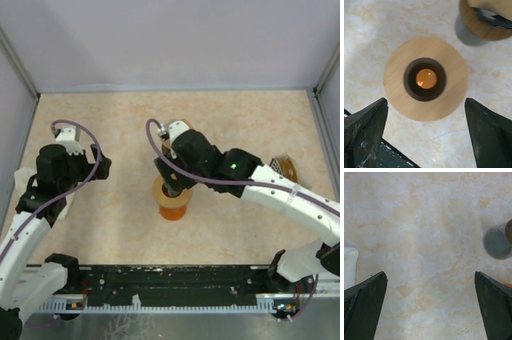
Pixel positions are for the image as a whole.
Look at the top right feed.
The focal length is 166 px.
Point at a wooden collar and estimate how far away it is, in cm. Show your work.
Position in the image: (474, 23)
Endpoints: (459, 4), (504, 38)
Apparent size = √((504 - 459)² + (38 - 4)²) = 56 px
Physical size ≈ 7.7 cm
Distance from the camera = focal length · physical size / apparent size = 166 · 7.7 / 56 = 22.8 cm
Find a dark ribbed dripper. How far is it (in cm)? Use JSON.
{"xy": [495, 17], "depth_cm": 16.1}
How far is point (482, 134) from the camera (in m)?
0.103
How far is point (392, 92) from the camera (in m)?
0.234
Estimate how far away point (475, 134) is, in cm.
11.9
